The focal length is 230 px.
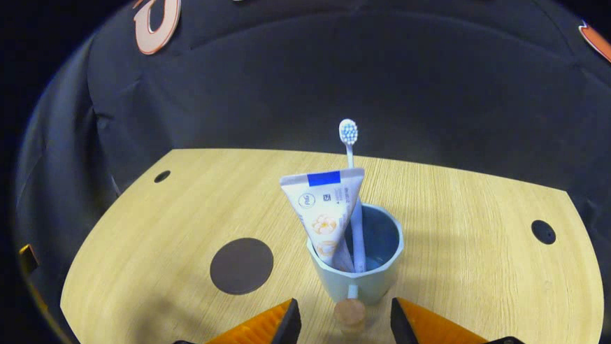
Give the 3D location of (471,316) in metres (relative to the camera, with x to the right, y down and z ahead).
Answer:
(0.164, 0.152, 0.138)

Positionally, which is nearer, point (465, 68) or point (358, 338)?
point (358, 338)

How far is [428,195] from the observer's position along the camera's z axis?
30.4 centimetres

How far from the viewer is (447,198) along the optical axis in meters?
0.291

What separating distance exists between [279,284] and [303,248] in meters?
0.058

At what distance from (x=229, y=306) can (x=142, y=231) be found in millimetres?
284

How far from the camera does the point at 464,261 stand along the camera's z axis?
19.8 centimetres

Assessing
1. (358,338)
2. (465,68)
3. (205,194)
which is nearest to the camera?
(358,338)

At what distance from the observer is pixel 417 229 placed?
252 mm

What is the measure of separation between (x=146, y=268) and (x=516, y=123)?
2.136 feet

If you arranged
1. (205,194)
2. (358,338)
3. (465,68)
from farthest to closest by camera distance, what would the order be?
1. (205,194)
2. (465,68)
3. (358,338)

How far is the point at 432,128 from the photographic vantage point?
1.107 ft

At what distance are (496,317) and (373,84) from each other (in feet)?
1.278

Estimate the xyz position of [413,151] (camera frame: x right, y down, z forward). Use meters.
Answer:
(0.190, -0.050, 0.383)

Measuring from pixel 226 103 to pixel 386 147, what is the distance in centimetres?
34.5

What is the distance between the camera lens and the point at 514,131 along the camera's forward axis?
25.8 cm

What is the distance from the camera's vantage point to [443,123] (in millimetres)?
322

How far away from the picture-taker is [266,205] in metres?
0.340

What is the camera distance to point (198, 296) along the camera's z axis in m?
0.221

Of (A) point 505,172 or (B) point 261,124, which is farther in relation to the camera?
(B) point 261,124

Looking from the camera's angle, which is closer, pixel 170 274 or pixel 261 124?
pixel 170 274

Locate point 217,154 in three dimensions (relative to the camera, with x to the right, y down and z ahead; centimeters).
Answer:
(-21.8, -6.0, 55.1)

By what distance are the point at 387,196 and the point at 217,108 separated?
420 millimetres
